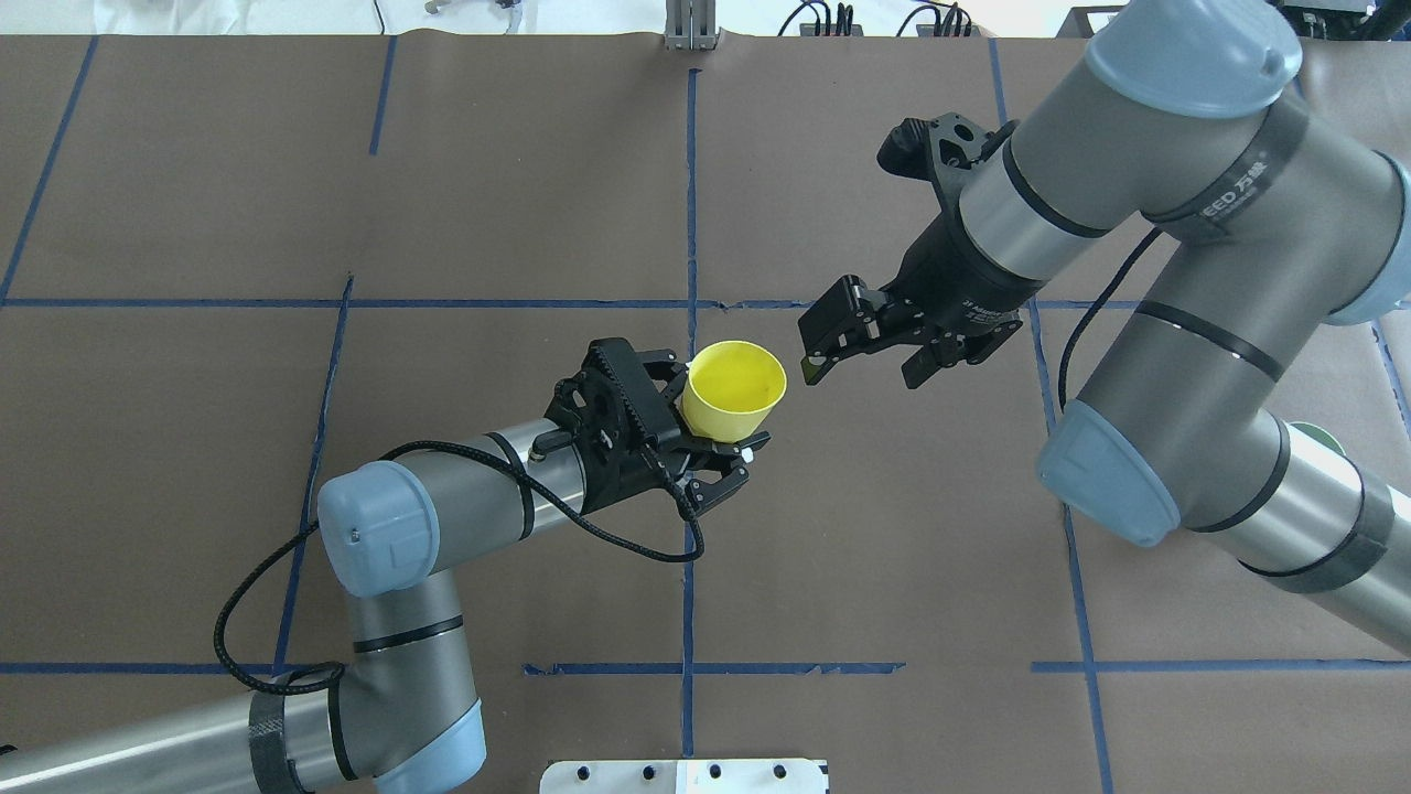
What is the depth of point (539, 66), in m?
1.024
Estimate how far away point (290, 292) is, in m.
0.897
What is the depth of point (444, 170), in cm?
95.9
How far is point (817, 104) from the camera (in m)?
1.001
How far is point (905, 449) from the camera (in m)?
0.838
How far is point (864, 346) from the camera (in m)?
0.519
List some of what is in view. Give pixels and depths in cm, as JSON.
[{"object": "aluminium frame post", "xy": [689, 24], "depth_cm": 99.1}]
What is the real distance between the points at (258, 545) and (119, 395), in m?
0.250
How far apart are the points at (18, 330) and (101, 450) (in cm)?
19.5
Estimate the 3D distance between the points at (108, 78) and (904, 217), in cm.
105.0
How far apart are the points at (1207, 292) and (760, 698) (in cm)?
53.9
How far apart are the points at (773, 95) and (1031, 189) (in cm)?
68.0
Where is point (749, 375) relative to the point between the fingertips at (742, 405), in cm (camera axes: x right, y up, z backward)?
0.5, 2.5, 0.8
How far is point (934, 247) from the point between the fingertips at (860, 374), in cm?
15.3
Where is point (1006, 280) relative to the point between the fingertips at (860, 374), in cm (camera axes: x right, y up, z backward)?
5.3, 4.9, 15.4
